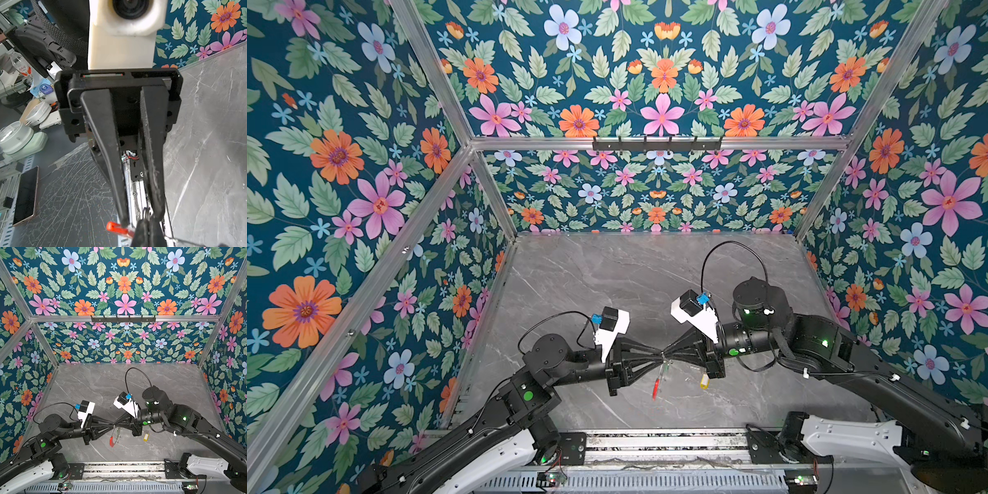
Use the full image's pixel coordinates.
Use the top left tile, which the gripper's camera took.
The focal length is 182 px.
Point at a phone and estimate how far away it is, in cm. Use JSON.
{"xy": [26, 194], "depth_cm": 57.9}
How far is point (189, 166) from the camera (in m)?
0.462
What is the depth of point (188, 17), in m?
0.622
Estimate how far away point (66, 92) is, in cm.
13.5
